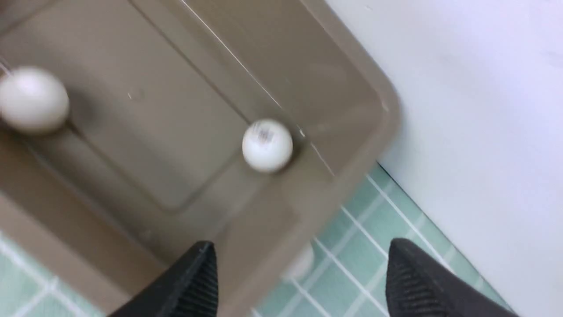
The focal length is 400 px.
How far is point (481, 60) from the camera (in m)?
0.24
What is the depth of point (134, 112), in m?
0.31
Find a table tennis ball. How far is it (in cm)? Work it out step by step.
Location: (266, 139)
Opposite edges: (267, 119), (267, 172)
Apparent span = 172 - 119 = 53 px
Actual span ≈ 4.4 cm
Distance = focal length · actual span / apparent span = 400 · 4.4 / 53 = 33.2 cm
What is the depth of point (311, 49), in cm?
29.0
